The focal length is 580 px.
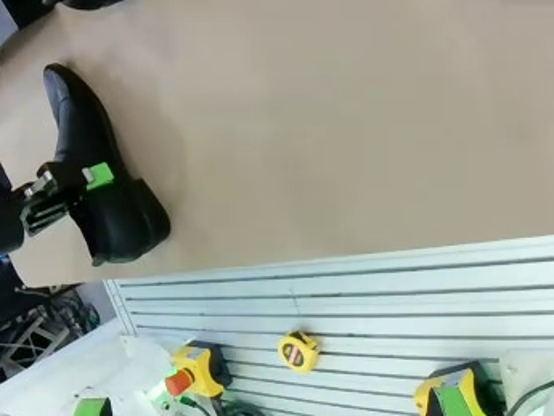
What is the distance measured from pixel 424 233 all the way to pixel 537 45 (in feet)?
0.597

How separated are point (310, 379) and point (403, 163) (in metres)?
0.499

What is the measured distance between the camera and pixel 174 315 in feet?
3.411

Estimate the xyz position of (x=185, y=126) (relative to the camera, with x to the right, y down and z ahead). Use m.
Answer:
(-0.096, -0.087, 0.609)

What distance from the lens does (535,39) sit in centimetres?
35.5

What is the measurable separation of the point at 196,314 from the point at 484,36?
73.5 centimetres

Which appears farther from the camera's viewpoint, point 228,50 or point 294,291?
point 294,291

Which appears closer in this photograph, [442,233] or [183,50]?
[442,233]

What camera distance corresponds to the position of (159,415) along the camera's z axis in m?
1.014

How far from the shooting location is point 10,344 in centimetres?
334.3

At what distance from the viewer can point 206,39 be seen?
0.543m

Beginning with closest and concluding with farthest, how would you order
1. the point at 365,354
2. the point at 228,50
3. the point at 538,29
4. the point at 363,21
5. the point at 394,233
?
the point at 538,29 → the point at 363,21 → the point at 394,233 → the point at 228,50 → the point at 365,354

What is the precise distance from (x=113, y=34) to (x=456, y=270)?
1.535 ft

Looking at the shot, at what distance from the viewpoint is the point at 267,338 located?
2.913 feet

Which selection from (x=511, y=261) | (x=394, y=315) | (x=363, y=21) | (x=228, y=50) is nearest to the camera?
(x=363, y=21)

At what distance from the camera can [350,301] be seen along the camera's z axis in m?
0.746

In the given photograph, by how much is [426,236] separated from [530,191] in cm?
10.2

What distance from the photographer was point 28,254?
1.020 metres

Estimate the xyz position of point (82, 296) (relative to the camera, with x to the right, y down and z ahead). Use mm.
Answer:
(-1102, 495, 3169)

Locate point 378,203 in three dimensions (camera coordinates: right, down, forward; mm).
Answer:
(86, -4, 490)

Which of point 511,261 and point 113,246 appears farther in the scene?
point 113,246

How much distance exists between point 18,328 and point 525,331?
3.490 metres

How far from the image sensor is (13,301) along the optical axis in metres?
3.103
